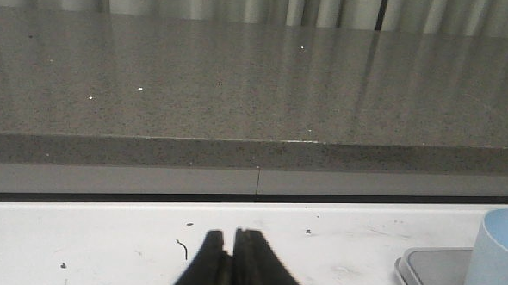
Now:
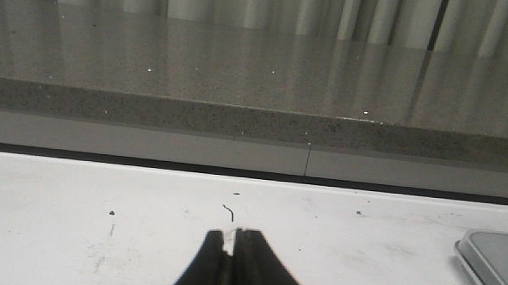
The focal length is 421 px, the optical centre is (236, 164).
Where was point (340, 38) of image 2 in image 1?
[289, 23]
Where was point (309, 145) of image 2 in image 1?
[257, 167]
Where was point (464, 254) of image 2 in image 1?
[402, 274]
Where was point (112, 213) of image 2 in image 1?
[63, 265]
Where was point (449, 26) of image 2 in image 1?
[395, 4]
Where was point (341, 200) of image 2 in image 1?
[292, 218]
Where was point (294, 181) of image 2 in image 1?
[247, 200]
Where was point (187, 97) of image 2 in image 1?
[130, 133]
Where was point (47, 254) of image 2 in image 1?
out of view
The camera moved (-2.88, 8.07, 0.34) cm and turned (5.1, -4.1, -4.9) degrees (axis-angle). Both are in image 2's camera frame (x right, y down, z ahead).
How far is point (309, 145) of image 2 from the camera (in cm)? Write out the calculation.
Same point in image 1: (257, 167)
Lens distortion: small
Without the rotation = (257, 167) rotated by (-5.1, 4.1, 4.9) degrees = (286, 208)
Disparity in y = 208 − 145 = 63 px
Pixels from centre = 208 − 164 = 44 px
Depth = (focal length × move down − pixels from centre × move ahead) / disparity = (421 × 8.07 − 44 × 0.34) / 63 = (3397.47 − 14.96) / 63 = 3382.51 / 63 = 53.7 cm
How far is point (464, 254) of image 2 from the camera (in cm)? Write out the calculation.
Same point in image 1: (402, 274)
Lens distortion: small
Without the rotation = (402, 274) rotated by (-5.1, 4.1, 4.9) degrees = (431, 335)
Disparity in y = 335 − 254 = 81 px
Pixels from centre = 335 − 164 = 171 px
Depth = (focal length × move down − pixels from centre × move ahead) / disparity = (421 × 8.07 − 171 × 0.34) / 81 = (3397.47 − 58.14) / 81 = 3339.33 / 81 = 41.2 cm
